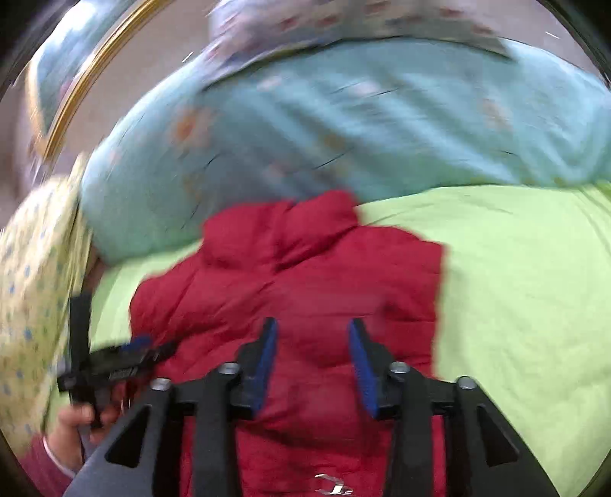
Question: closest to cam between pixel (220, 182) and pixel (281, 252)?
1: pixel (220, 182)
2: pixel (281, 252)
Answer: 2

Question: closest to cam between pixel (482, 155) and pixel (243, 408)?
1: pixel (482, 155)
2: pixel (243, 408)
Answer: 2

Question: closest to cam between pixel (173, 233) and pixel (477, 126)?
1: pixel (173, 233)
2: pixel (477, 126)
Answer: 2

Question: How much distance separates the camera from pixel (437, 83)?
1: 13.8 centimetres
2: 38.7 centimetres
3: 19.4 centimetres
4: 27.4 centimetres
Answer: 4

